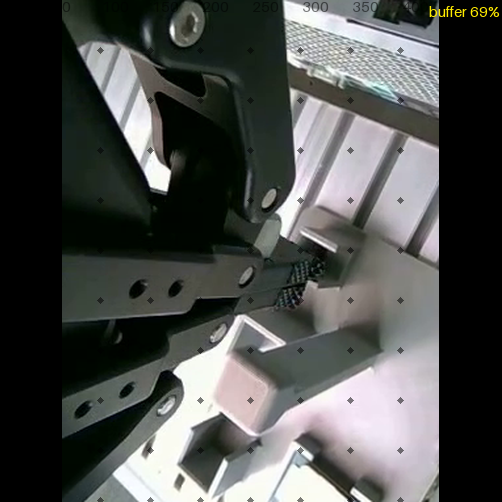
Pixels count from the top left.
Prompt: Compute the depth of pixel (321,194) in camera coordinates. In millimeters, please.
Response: 363

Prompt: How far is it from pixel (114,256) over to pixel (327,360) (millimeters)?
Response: 227

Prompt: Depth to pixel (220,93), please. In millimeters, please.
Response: 90

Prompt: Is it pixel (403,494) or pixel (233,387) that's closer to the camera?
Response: pixel (233,387)

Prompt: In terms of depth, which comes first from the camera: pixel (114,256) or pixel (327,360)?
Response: pixel (114,256)

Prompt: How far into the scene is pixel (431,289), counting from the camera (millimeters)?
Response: 320

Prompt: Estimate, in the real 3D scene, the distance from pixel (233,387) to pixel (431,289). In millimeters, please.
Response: 154

